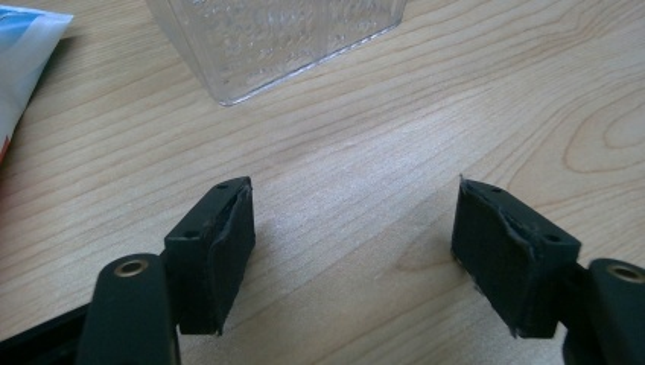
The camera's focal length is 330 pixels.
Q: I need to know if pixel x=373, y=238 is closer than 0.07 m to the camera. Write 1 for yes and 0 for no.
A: 0
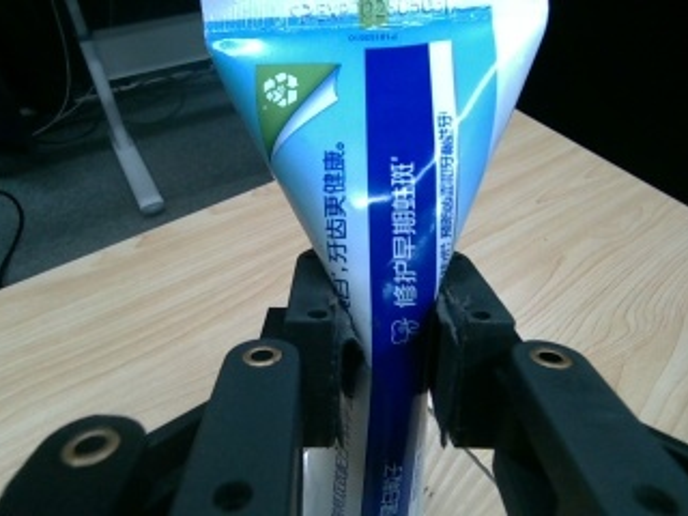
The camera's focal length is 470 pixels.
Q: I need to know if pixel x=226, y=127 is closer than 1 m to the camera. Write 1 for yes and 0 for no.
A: 0
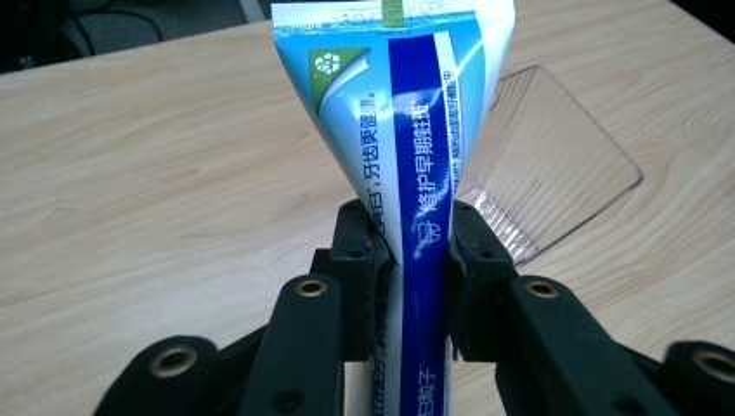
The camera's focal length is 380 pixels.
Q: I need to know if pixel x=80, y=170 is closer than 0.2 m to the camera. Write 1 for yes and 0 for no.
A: 0
